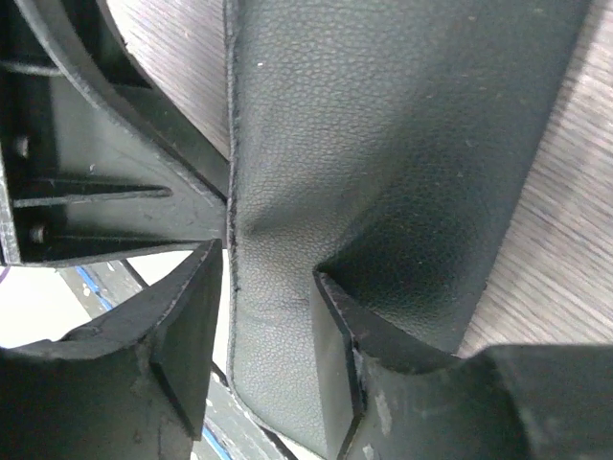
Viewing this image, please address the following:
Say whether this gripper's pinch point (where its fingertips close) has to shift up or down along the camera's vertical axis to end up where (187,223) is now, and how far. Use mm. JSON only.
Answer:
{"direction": "up", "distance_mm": 20}

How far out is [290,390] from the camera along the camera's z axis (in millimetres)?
180

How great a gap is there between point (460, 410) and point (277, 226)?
110 mm

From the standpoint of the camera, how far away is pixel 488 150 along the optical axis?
0.374ft

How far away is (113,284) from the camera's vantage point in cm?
32.5

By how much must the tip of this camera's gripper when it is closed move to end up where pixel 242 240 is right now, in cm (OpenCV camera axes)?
(-0.8, -1.4, 0.6)

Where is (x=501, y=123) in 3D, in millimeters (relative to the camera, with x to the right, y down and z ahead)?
(50, -28, 111)

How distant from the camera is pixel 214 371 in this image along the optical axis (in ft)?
0.886

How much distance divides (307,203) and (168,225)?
0.173 feet

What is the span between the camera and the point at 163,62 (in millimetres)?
208

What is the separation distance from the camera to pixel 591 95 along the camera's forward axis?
112mm

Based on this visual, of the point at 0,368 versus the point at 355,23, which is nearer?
the point at 0,368

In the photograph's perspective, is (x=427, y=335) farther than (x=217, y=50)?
No

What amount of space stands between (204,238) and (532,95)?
0.367ft

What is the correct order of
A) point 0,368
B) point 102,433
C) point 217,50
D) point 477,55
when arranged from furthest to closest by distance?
point 217,50 → point 477,55 → point 102,433 → point 0,368

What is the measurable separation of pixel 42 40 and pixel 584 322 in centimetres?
17.1

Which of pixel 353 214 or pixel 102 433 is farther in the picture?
pixel 353 214

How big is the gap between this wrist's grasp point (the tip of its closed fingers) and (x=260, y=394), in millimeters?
74

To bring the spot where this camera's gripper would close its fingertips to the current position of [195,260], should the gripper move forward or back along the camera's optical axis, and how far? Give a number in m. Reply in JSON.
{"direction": "back", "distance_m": 0.019}

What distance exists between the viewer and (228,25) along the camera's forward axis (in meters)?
0.127

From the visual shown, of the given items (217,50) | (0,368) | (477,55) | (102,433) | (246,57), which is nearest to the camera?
(0,368)

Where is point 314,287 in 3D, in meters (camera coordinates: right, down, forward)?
(0.002, 0.018, 0.130)

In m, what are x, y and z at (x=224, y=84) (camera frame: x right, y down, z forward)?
(-0.038, -0.066, 0.187)

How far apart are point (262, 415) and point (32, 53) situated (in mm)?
175

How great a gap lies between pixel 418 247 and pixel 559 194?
0.041 metres

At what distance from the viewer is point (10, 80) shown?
107 millimetres

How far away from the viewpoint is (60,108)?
118 mm
